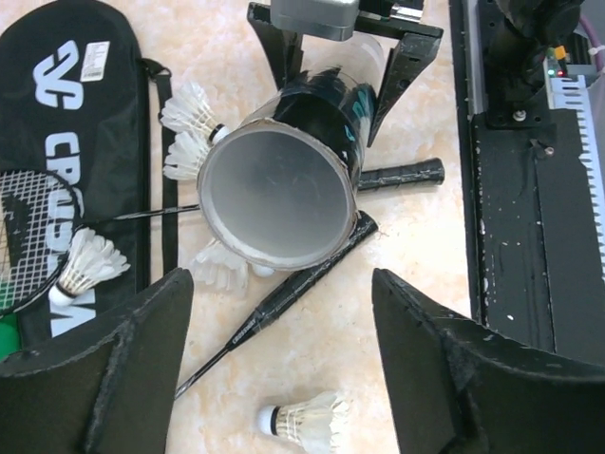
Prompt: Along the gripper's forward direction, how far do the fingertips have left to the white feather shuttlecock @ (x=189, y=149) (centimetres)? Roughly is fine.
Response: ~29 centimetres.

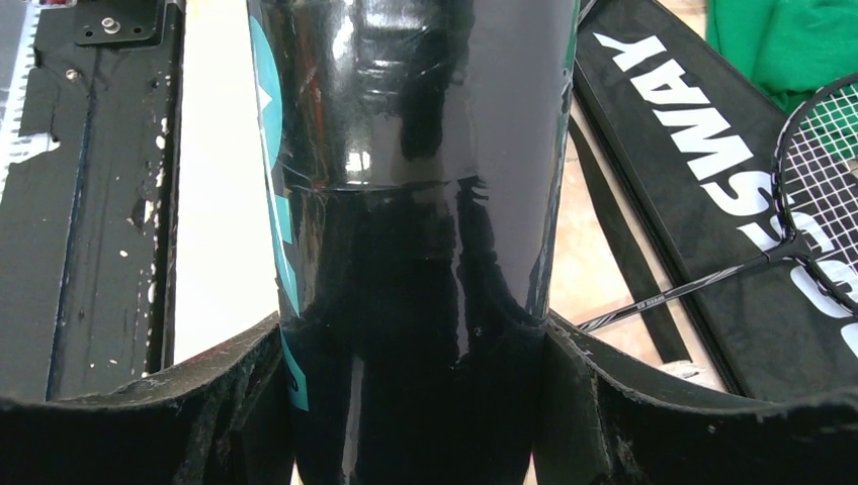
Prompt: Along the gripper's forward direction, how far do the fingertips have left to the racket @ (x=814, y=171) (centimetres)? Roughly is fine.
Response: ~17 centimetres.

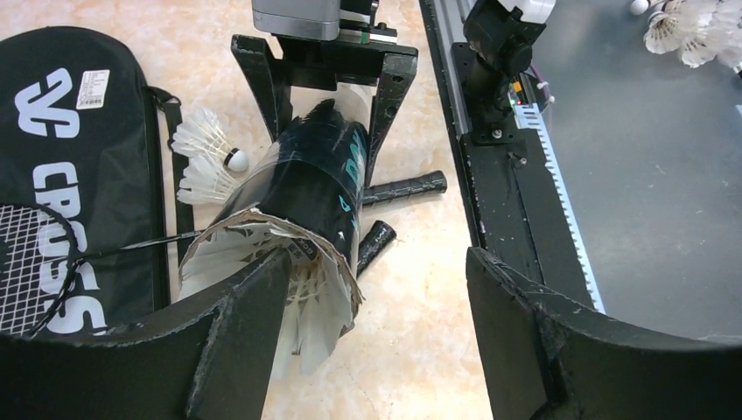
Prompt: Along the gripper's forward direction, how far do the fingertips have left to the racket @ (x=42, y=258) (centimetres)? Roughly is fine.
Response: ~13 centimetres.

